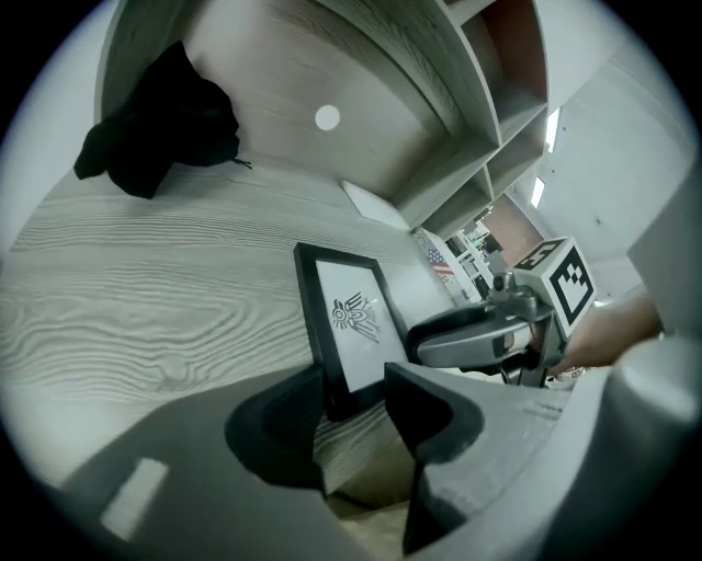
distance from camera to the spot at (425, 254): 0.414 m
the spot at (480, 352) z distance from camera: 0.109 m
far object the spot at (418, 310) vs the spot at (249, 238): The spot at (418, 310)
